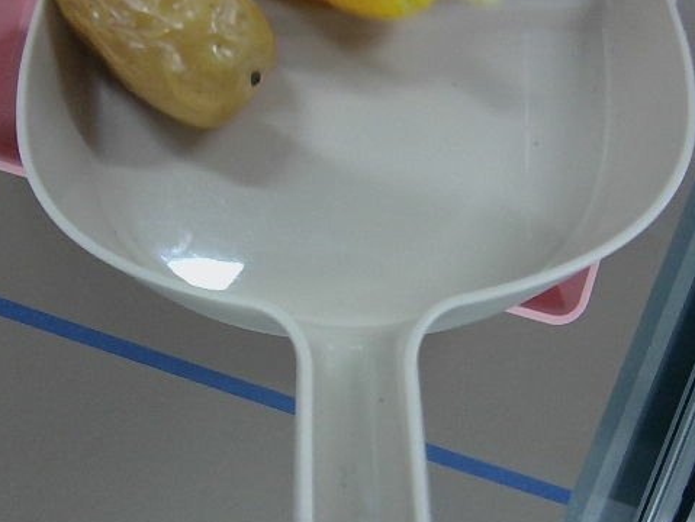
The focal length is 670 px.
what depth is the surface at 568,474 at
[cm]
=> That's 43.1 cm.
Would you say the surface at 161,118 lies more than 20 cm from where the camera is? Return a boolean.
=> true
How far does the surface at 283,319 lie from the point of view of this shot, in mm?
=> 147 mm or so.
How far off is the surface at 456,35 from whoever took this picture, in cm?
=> I'd estimate 25.5 cm.
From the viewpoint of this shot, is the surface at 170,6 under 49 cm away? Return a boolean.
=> true
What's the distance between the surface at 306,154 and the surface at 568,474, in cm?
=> They're about 29.9 cm apart.
